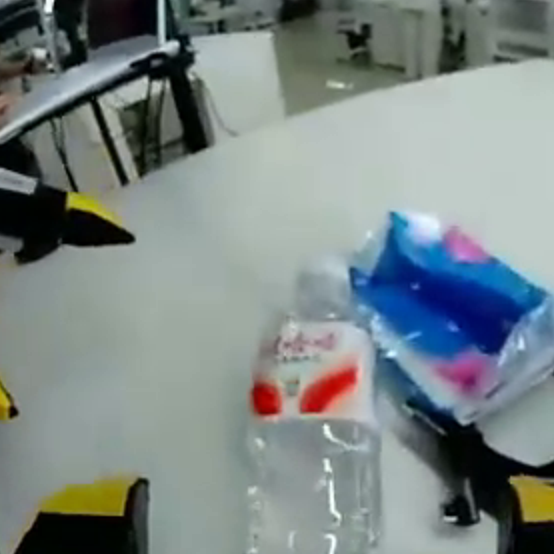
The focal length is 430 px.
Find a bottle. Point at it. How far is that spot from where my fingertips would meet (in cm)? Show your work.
Where the fingertips would meet: pixel (347, 471), depth ≈ 12.8 cm
Bottle: pixel (315, 431), depth ≈ 14.4 cm
Ahead = object depth - fingertip depth = 14.4 - 12.8 = 1.6 cm
Right of the fingertips ≈ -1.0 cm
Down from the fingertips ≈ -0.9 cm
Total distance = √(ahead² + right² + down²) = √(1.6² + (-1.0)² + (-0.9)²) = 2.1 cm
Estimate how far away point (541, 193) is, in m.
0.34
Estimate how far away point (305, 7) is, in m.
4.52
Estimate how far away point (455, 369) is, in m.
0.19
